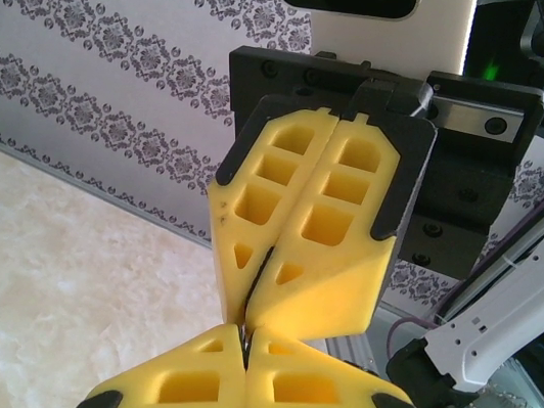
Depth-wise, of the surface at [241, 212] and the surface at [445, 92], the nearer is the surface at [241, 212].
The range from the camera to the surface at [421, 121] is eleven centimetres.
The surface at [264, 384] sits seven centimetres from the camera.
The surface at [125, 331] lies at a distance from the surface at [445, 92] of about forty-two centimetres.
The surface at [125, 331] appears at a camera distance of forty-four centimetres.
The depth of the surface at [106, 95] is sixty-one centimetres.
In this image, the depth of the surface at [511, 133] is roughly thirteen centimetres.
